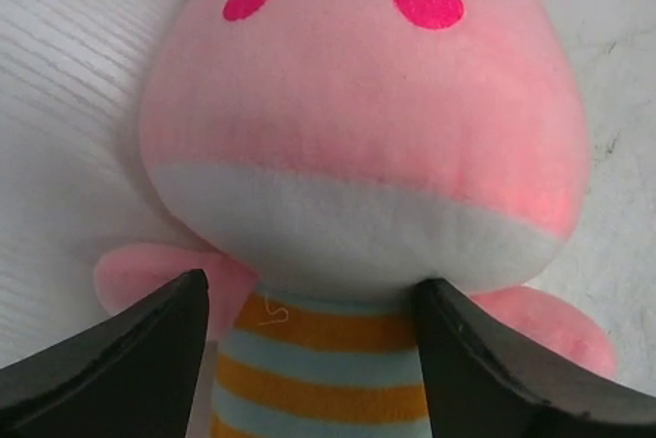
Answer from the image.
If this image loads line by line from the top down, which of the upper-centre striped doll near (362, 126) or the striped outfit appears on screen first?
The upper-centre striped doll.
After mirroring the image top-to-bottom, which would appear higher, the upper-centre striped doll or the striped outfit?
The striped outfit.
